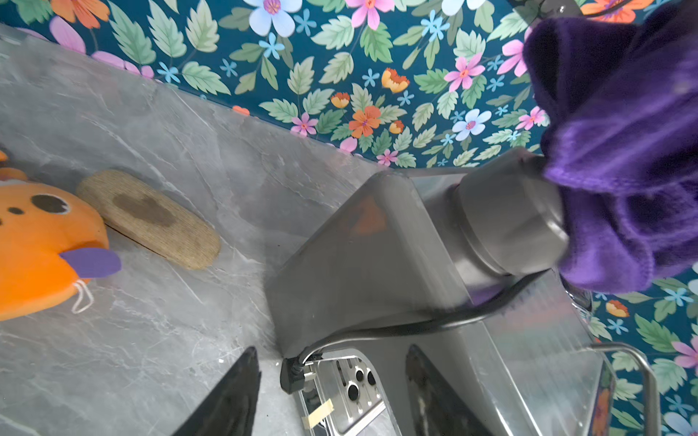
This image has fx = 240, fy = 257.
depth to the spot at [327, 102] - 503 mm.
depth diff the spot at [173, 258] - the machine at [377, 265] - 124 mm.
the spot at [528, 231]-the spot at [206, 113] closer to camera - The spot at [528, 231].
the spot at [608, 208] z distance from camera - 125 mm.
